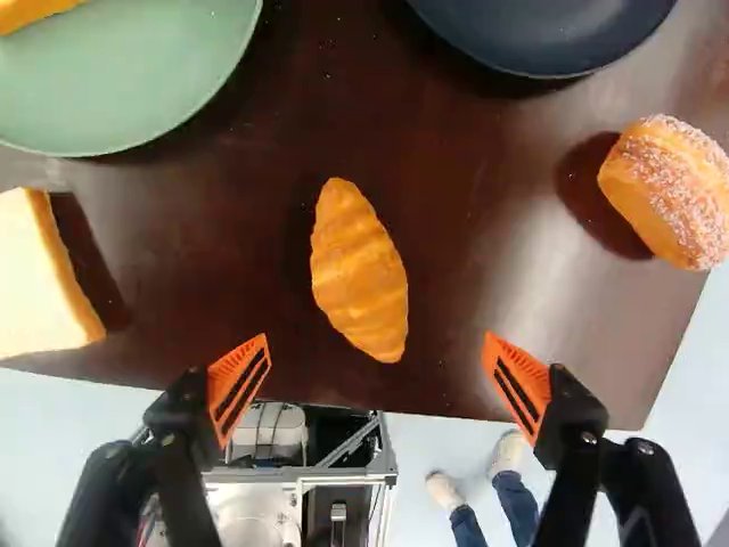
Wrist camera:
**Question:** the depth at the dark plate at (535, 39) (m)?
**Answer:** 0.193 m.

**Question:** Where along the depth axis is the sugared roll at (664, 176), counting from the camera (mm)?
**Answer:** 182 mm.

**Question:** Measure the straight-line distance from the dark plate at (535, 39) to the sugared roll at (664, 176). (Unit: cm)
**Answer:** 13.4 cm.

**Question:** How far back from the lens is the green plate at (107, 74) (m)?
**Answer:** 0.170 m.

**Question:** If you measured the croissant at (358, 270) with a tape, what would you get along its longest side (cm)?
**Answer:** 11.5 cm.

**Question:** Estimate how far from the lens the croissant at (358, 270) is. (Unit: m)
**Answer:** 0.179 m.

